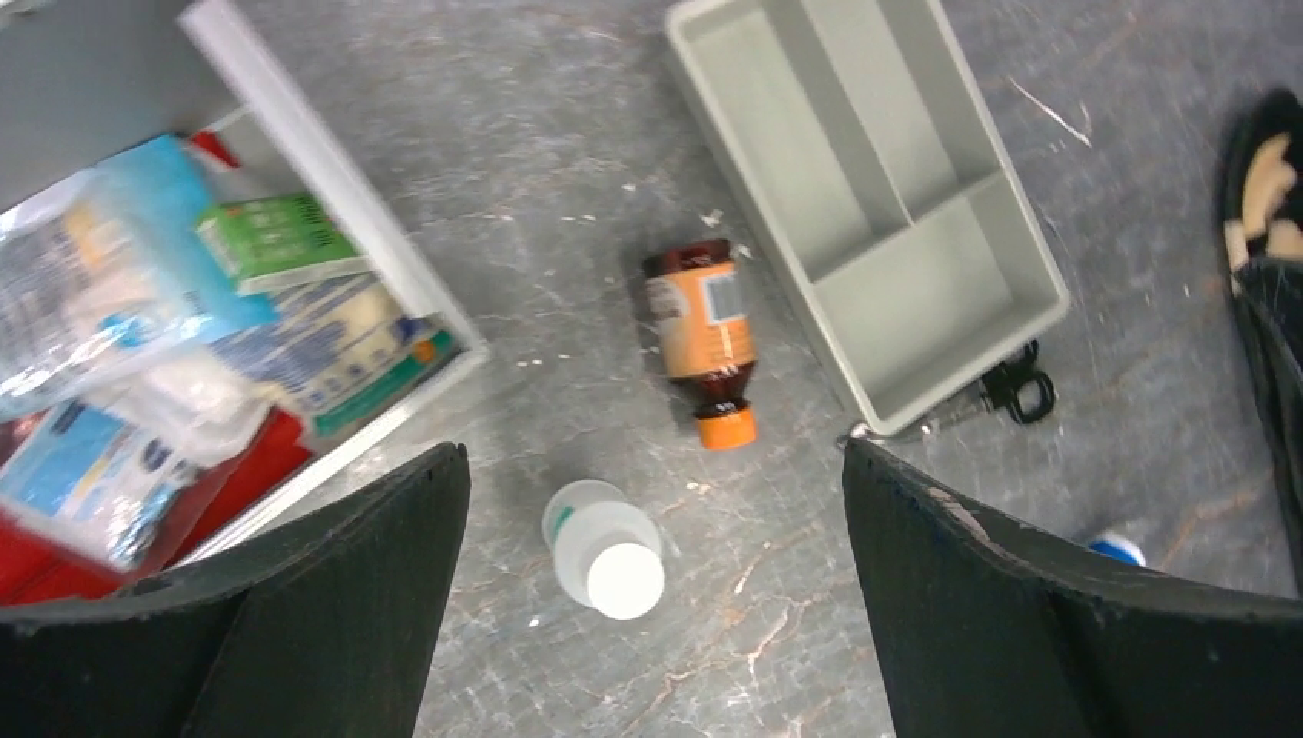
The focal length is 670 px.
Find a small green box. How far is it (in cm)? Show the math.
Position in the image: (278, 245)
Opposite edges: (273, 197), (290, 286)
Span in pixels = sqrt((290 - 273)^2 + (286 - 197)^2) = 91 px
Actual span ≈ 3.6 cm
Distance from the camera = focal length * actual span / span in pixels = 670 * 3.6 / 91 = 26.5 cm
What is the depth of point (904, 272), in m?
0.381
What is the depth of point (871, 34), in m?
0.371
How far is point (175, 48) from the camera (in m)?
0.234
